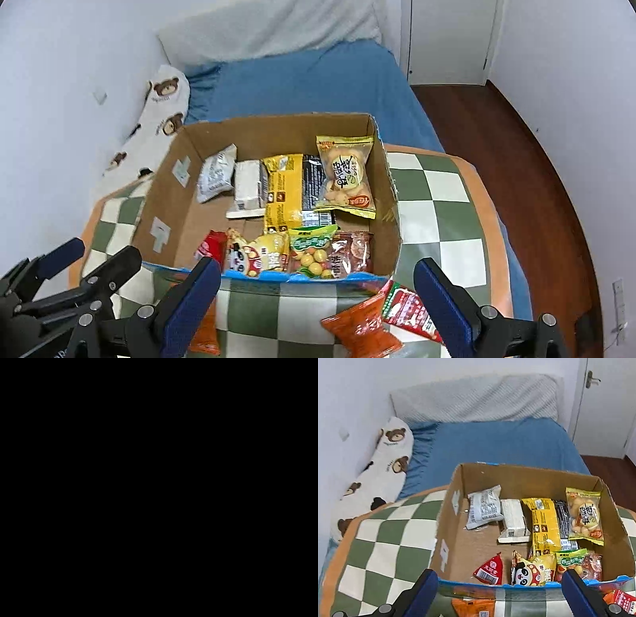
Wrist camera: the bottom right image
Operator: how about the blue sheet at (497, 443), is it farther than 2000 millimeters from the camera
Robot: no
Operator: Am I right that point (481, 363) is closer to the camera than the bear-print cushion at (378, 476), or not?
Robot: no
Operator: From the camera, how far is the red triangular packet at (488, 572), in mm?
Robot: around 290 millimeters
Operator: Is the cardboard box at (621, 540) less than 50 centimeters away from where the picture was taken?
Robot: yes
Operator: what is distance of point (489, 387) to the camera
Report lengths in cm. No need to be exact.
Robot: around 142 centimeters
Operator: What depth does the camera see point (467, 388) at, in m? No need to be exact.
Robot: around 1.44 meters
